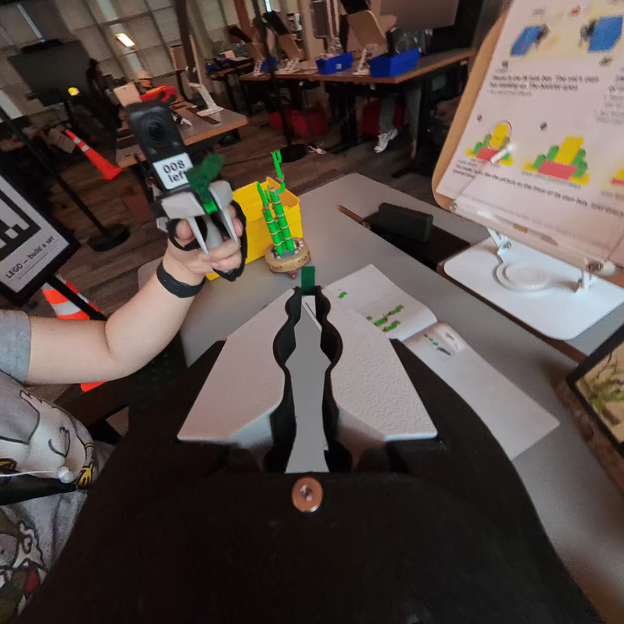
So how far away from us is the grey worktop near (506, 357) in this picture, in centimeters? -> 37.7 centimeters
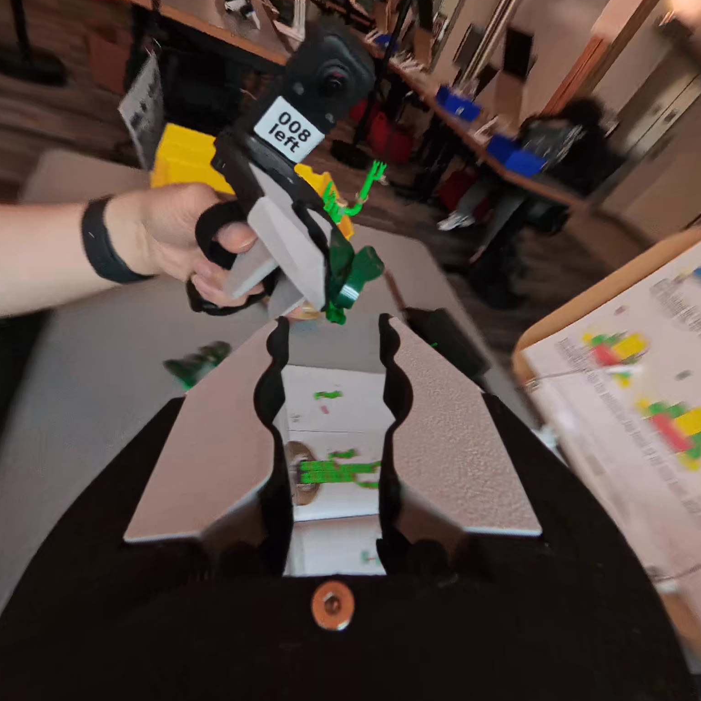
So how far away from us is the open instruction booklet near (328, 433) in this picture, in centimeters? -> 43.3 centimeters
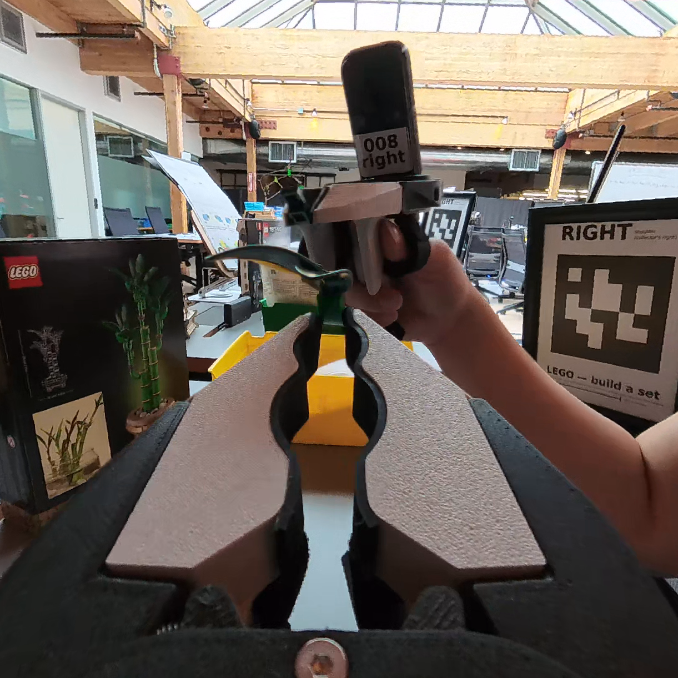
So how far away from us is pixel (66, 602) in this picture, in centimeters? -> 5.9 centimeters
